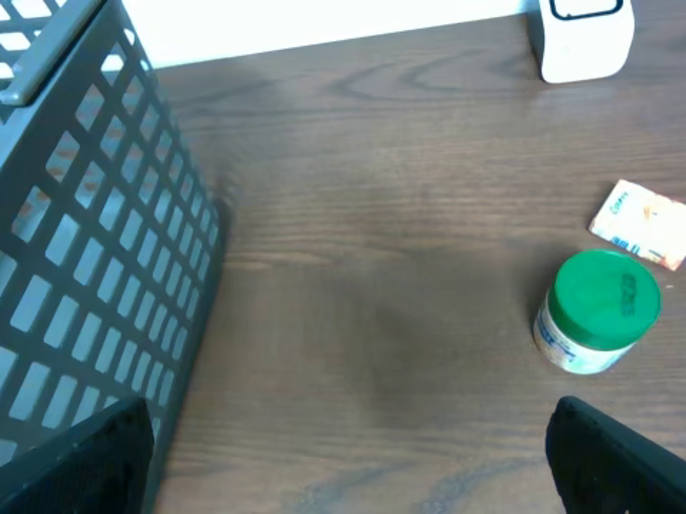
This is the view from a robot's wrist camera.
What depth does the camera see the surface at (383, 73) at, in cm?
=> about 57 cm
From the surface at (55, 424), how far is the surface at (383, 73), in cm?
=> about 50 cm
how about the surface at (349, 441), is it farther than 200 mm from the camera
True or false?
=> true
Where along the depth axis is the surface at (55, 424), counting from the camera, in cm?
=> about 24 cm
